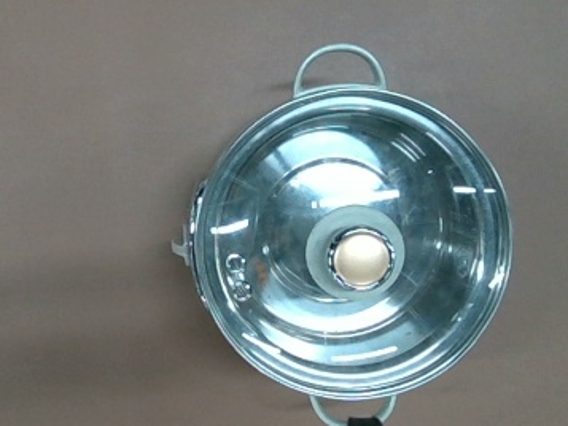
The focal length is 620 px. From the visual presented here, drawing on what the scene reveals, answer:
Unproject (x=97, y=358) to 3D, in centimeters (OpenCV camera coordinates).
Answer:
(-19.1, 14.9, 61.4)

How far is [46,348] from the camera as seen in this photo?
61.1 cm

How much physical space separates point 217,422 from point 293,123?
0.323m

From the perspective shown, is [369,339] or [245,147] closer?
[245,147]

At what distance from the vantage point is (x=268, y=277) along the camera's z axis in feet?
1.822

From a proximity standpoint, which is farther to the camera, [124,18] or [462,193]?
[124,18]

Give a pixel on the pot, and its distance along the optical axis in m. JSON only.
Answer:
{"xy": [355, 243], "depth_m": 0.426}

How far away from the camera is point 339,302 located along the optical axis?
55.9 cm

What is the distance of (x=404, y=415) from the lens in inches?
24.88

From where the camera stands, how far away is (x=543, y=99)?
61.1 cm

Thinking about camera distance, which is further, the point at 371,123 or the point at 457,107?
the point at 457,107

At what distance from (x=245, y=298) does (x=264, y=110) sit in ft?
0.638

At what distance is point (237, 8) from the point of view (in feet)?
1.937

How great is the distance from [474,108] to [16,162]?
0.452 metres

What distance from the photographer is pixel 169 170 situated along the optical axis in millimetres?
601

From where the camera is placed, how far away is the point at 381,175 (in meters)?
0.574

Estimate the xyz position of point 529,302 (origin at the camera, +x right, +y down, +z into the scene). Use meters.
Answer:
(0.234, 0.087, 0.627)

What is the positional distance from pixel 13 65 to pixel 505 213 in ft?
1.544
